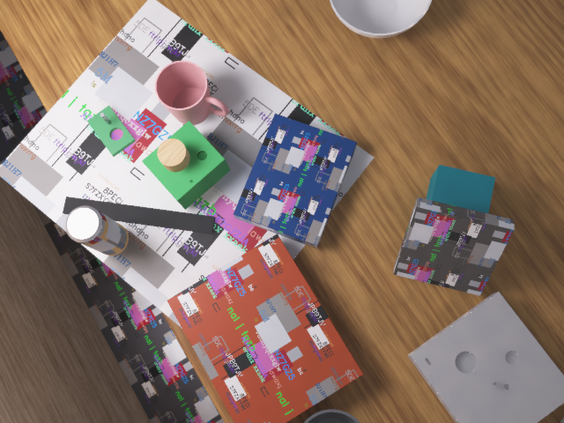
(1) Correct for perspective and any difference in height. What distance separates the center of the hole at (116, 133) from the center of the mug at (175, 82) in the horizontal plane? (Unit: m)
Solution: 0.133
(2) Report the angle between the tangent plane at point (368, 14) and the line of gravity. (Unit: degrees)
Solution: 90
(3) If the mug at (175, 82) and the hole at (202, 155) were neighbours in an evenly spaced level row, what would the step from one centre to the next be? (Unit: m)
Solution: 0.111
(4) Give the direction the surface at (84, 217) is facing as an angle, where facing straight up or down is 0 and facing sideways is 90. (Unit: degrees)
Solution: 0
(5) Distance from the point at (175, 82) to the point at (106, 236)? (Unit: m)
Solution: 0.285
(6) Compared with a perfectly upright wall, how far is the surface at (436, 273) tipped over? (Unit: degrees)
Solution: 34
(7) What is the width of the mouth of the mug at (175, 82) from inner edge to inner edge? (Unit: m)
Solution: 0.077
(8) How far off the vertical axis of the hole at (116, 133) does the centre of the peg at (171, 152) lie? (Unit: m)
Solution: 0.130
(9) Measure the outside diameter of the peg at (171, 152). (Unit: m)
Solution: 0.043
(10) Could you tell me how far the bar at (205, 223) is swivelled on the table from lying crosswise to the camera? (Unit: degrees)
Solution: 8
